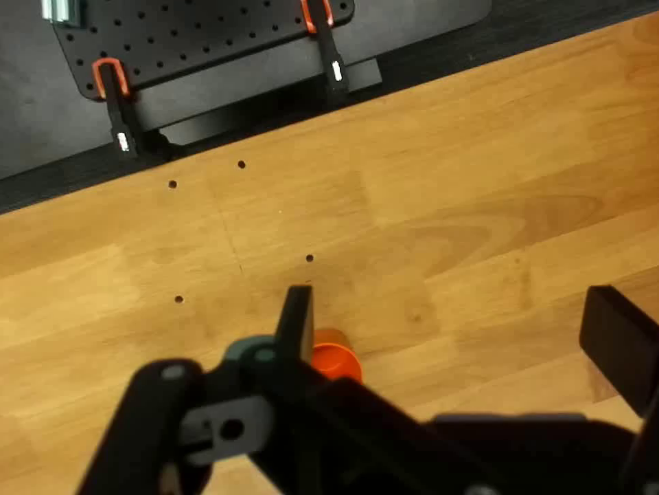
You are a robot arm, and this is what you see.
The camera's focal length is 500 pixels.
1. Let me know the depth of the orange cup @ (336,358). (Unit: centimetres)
Approximately 60.0 centimetres
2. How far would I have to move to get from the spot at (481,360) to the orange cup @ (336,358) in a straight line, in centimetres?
Approximately 18.2 centimetres
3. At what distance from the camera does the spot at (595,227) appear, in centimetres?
Approximately 59.4 centimetres
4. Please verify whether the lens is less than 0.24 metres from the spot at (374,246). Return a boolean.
False
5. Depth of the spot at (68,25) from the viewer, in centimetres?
Approximately 55.0 centimetres
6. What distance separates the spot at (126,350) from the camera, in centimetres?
Approximately 61.3 centimetres
